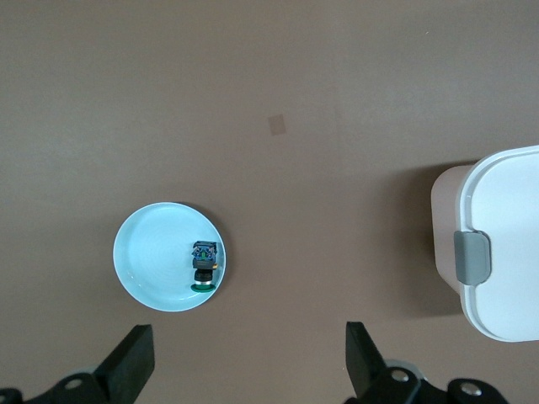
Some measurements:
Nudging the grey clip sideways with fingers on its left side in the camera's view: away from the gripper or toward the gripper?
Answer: away from the gripper
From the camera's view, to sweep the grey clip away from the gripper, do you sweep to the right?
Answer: yes
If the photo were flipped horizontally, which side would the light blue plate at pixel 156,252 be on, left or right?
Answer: right
